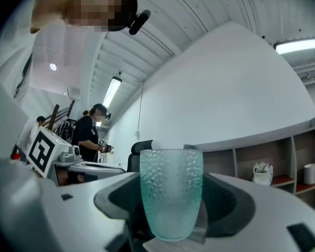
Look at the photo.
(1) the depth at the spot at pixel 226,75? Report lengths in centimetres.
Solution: Maybe 54.1 centimetres.
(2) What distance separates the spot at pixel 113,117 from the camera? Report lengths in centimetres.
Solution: Looks like 380.0 centimetres.
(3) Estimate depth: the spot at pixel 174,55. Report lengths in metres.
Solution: The camera is 1.237 metres from the spot at pixel 174,55.
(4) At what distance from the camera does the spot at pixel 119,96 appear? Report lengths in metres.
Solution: Roughly 2.485 metres from the viewpoint.
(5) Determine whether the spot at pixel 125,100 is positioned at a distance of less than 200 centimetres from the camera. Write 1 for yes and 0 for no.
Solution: 0
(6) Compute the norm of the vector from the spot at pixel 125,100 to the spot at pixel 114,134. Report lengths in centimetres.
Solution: 123.8 centimetres
